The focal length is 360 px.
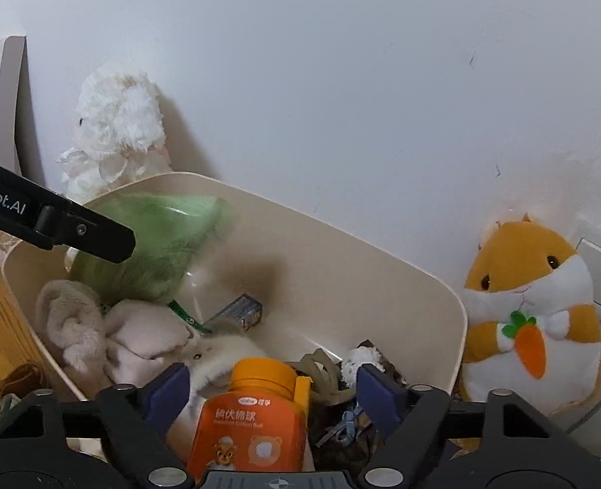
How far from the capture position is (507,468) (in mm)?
51

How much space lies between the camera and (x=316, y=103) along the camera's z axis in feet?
1.030

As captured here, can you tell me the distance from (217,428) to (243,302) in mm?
178

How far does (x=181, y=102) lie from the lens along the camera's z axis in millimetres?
369

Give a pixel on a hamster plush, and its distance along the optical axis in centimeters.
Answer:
(531,313), 22.3 centimeters

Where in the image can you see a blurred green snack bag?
(162, 245)

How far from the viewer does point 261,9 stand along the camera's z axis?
28.6cm

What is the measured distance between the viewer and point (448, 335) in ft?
0.703

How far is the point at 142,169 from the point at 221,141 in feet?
0.286

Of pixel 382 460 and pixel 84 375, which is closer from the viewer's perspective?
pixel 382 460

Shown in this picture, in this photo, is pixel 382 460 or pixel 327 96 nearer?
pixel 382 460

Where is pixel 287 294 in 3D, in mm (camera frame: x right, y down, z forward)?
(-11, 43, 315)

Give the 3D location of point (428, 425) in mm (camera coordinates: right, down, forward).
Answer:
(30, 40, 72)

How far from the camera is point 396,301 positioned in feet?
0.838

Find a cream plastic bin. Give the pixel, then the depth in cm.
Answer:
(379,284), 26.1 cm

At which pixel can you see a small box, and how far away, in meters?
(243,312), 0.314 meters

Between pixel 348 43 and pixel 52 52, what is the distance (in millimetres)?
443

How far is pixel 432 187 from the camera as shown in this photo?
0.305 meters

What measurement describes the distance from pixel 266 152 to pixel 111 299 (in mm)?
214

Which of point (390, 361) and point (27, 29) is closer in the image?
point (390, 361)

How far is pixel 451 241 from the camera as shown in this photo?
0.318 metres

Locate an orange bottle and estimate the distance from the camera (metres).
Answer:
(256,426), 0.149 metres
